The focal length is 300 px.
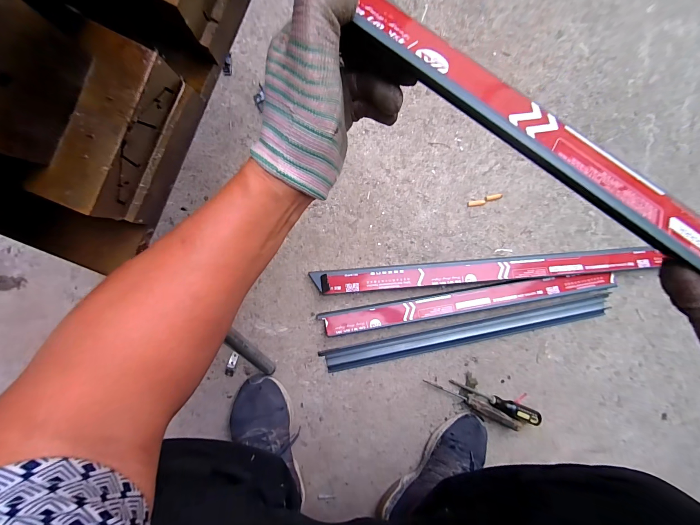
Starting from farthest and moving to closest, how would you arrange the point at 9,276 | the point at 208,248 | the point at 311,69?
the point at 9,276 > the point at 208,248 > the point at 311,69

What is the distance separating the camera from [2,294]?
0.525m

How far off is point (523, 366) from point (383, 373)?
300 mm

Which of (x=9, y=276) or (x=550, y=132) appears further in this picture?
(x=9, y=276)

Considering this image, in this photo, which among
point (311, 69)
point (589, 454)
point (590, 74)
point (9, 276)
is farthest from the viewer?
point (589, 454)

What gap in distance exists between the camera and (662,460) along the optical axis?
0.674m

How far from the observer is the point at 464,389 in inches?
24.87

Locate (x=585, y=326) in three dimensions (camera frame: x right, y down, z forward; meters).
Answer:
(0.503, 0.136, 0.646)

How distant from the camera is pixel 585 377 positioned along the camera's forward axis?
65.3 cm

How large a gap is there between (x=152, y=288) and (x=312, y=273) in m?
0.393

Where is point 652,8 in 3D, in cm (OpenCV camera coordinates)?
(57.6, -48.4, 57.7)

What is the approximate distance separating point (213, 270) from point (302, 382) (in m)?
0.458

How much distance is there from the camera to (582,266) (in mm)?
606

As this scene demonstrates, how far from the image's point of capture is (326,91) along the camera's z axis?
0.184 meters

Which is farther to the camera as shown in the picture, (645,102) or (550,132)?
(645,102)

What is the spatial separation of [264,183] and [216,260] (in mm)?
62

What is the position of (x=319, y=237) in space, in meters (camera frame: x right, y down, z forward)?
(-0.058, -0.047, 0.580)

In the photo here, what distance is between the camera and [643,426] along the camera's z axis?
67.1cm

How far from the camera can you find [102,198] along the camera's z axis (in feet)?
0.646

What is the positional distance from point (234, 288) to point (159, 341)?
5.6 centimetres

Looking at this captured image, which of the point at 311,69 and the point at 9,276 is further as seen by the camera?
the point at 9,276

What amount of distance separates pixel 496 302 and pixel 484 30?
51.9 centimetres

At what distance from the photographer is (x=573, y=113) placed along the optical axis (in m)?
0.597
